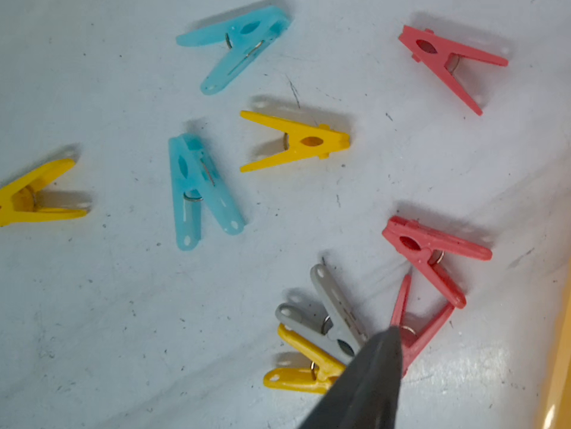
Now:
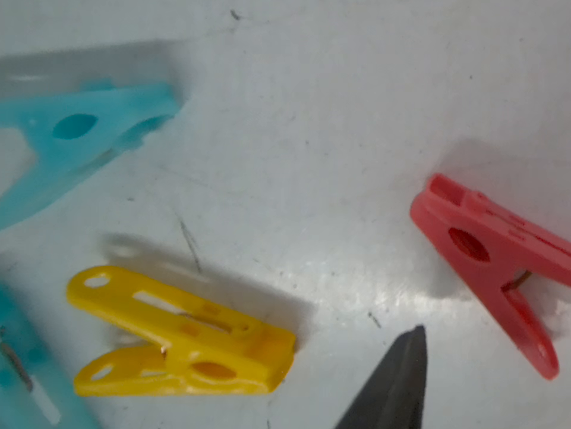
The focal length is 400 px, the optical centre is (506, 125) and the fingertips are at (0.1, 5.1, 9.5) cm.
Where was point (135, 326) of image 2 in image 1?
[273, 123]
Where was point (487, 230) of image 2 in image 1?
[433, 38]
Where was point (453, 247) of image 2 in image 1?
[420, 50]
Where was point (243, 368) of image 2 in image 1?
[327, 137]
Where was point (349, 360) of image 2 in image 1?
[378, 143]
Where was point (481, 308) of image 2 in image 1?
[439, 88]
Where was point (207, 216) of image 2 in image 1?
[303, 76]
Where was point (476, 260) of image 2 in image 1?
[431, 54]
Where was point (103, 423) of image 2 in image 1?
[245, 218]
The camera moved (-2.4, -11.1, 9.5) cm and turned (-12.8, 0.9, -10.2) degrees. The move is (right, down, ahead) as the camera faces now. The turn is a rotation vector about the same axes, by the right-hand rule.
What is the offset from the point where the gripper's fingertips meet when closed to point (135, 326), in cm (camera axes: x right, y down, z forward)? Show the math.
Match in image 1: (273, 123)
Lens distortion: small
Corrected for the turn = (273, 123) rotated by (12.8, -0.9, 10.2) degrees = (268, -13)
Shift in y = -13 - 326 = -339 px
Pixels from centre = -13 - 125 = -138 px
Depth = (focal length * move down - pixels from centre * move ahead) / shift = (400 * (-11.1) - (-138) * 9.5) / (-339) = (-4440 - (-1311)) / (-339) = -3129 / (-339) = 9.2 cm
Right of the camera ≈ -8.6 cm
Down from the camera ≈ 4.3 cm
Offset = (right, down, depth) - fingertips = (-8.6, 4.3, 9.2) - (0.1, 5.1, 9.5) = (-8.7, -0.8, -0.3) cm
Between the fingers? no
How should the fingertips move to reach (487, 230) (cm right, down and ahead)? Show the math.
Match in image 1: (433, 38)
Lens distortion: small
Corrected for the turn = (433, 38) rotated by (12.8, -0.9, 10.2) degrees = (447, -76)
Shift in y = -76 - 230 = -306 px
Pixels from centre = -76 - 125 = -201 px
Depth = (focal length * move down - pixels from centre * move ahead) / shift = (400 * (-11.1) - (-201) * 9.5) / (-306) = (-4440 - (-1909.5)) / (-306) = -2530.5 / (-306) = 8.3 cm
Right of the camera ≈ -0.4 cm
Down from the camera ≈ 2.0 cm
Offset = (right, down, depth) - fingertips = (-0.4, 2.0, 8.3) - (0.1, 5.1, 9.5) = (-0.5, -3.1, -1.2) cm
Between the fingers? no
